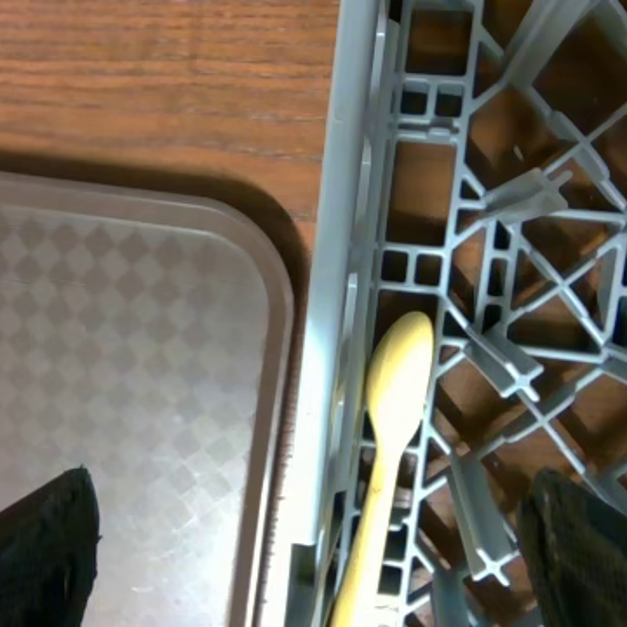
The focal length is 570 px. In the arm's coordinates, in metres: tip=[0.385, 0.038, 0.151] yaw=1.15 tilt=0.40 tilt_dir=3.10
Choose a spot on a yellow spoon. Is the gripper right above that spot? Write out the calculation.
Yellow spoon: pixel (399, 373)
Spot straight below the gripper: (337, 423)
Gap right in the picture ≈ 0.018 m
Gap up in the picture ≈ 0.005 m
Picture right, in the arm's axes = (cos(yaw), sin(yaw)) = (cos(1.15), sin(1.15)) = (0.408, 0.913)
Picture up, in the arm's axes = (-sin(yaw), cos(yaw)) = (-0.913, 0.408)
Move = gap right * picture right + gap up * picture up = 0.018 * (0.408, 0.913) + 0.005 * (-0.913, 0.408) = (0.003, 0.018) m
Goal = tip + move = (0.385, 0.038) + (0.003, 0.018) = (0.388, 0.056) m
Distance to move = sqrt(0.003^2 + 0.018^2) = 0.018 m
Lined up (within 0.02 m)? 0.018 < 0.02, so yes
